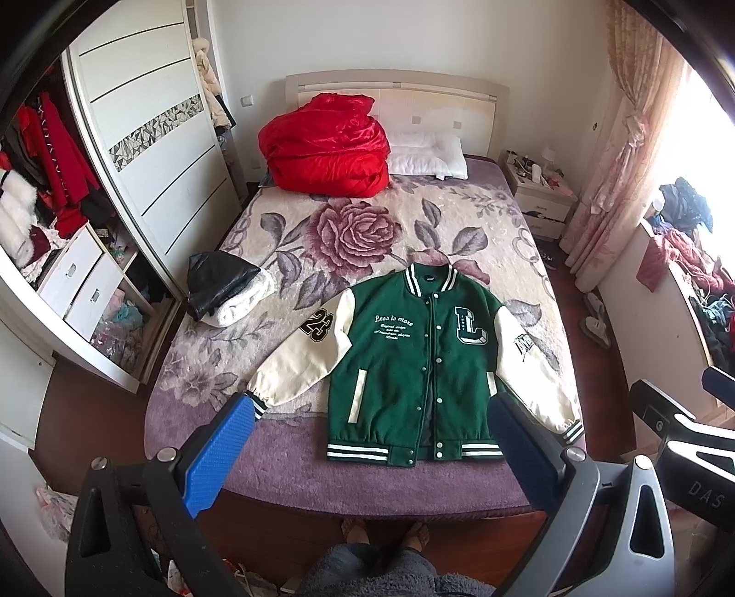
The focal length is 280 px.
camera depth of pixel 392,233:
114 cm
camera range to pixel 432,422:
67 cm
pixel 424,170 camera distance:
136 cm
